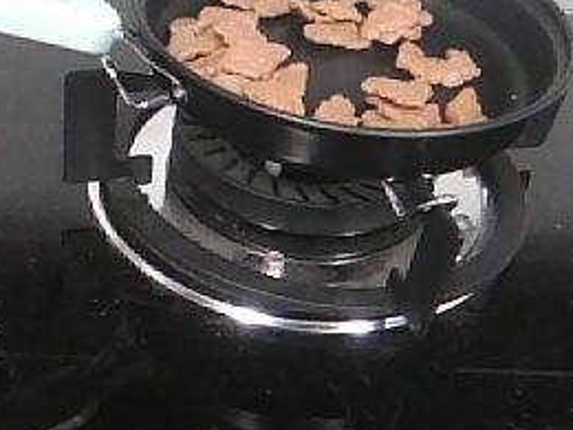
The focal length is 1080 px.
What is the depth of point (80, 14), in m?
0.34
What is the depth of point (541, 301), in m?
0.42
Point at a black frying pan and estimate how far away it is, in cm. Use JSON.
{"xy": [492, 12], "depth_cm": 43.4}
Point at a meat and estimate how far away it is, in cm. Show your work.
Position in the image: (452, 71)
Edge pixels: (398, 61), (479, 71)
Span in pixels = sqrt((479 - 398)^2 + (71 - 61)^2) = 82 px
True span ≈ 3.2 cm
Depth = focal length * true span / span in pixels = 1080 * 3.2 / 82 = 42.1 cm
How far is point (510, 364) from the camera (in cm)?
39.5
